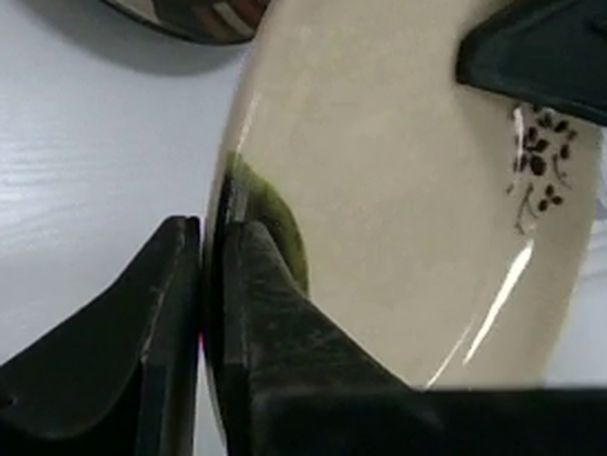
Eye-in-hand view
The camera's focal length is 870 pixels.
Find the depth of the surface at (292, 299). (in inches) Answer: 4.1 in
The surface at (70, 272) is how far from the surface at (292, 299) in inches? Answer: 10.8 in
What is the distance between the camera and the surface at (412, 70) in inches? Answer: 7.7 in
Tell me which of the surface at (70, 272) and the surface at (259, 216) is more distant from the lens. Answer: the surface at (70, 272)
